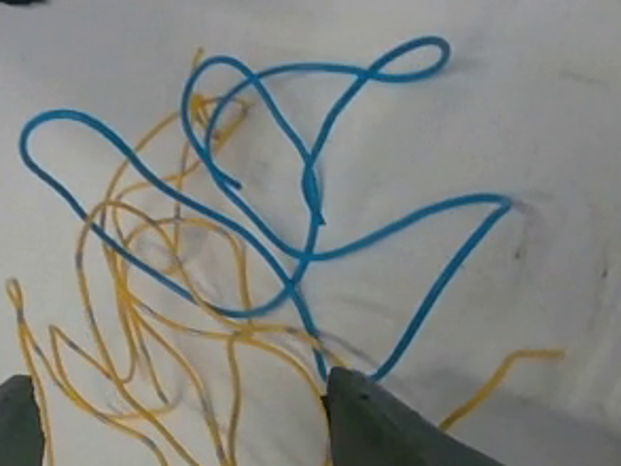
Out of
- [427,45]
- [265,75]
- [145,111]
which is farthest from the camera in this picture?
[145,111]

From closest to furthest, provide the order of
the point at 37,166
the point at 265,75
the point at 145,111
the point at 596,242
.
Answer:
the point at 596,242
the point at 265,75
the point at 145,111
the point at 37,166

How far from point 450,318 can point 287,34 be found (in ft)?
0.31

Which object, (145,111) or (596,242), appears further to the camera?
(145,111)

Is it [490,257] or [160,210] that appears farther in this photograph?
[160,210]

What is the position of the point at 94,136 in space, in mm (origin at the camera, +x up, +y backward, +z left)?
(32, -272, 72)

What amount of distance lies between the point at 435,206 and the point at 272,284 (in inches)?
1.86

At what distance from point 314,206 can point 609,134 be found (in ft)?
0.23

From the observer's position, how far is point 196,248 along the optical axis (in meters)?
0.23

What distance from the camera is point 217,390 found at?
21.3 centimetres

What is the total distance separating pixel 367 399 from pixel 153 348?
0.383 ft

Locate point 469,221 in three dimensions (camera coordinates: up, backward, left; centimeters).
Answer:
(0.2, -18.1, -3.3)

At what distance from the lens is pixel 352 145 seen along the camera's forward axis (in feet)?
0.67

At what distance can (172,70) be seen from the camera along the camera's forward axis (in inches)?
9.99

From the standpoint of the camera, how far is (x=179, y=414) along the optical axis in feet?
0.72

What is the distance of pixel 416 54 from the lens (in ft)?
0.66

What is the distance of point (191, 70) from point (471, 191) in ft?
0.34

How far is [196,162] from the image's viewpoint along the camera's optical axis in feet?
0.78

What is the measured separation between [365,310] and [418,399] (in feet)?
0.08

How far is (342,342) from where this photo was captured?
19.3cm

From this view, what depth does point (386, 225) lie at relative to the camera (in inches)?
7.61

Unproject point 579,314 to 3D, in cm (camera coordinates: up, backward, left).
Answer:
(-1.6, -16.3, -5.0)

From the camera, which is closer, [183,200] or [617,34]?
[617,34]
